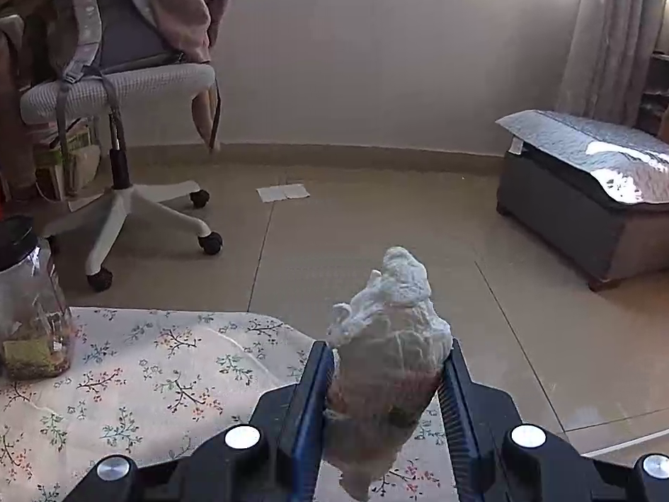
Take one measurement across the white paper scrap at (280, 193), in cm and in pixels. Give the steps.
Actual span ≈ 17.4 cm
Edges: (258, 196), (307, 190)
Apparent span = √((307 − 258)² + (196 − 190)²) = 49 px
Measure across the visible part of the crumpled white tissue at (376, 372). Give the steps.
Actual span ≈ 2.7 cm
Edges: (333, 359), (435, 391)
Apparent span = √((435 − 333)² + (391 − 359)²) = 107 px
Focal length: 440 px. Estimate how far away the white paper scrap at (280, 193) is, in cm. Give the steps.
Distance = focal length × actual span / apparent span = 440 × 17.4 / 49 = 156.2 cm
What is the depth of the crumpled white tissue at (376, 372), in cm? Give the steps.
Distance = focal length × actual span / apparent span = 440 × 2.7 / 107 = 11.1 cm
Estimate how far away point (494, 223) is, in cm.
144.5
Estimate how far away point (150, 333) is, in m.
0.457
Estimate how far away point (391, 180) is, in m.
1.687
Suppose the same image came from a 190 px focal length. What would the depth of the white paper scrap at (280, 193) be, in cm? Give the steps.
Distance = focal length × actual span / apparent span = 190 × 17.4 / 49 = 67.5 cm
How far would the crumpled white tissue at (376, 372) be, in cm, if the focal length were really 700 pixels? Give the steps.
Distance = focal length × actual span / apparent span = 700 × 2.7 / 107 = 17.7 cm
